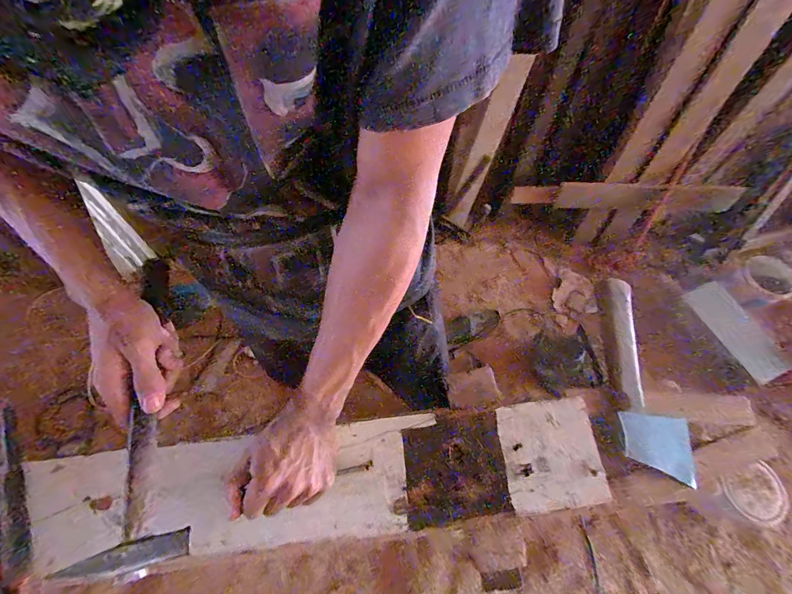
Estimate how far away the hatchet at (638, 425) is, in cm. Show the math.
Opposite edges: (627, 284), (663, 473)
Physical size ≈ 26.2 cm
Size in the image = √((663 - 627)² + (473 - 284)²) = 192 px
Focal length ≈ 360 px
Depth = focal length · physical size / size in the image = 360 · 26.2 / 192 = 49.1 cm
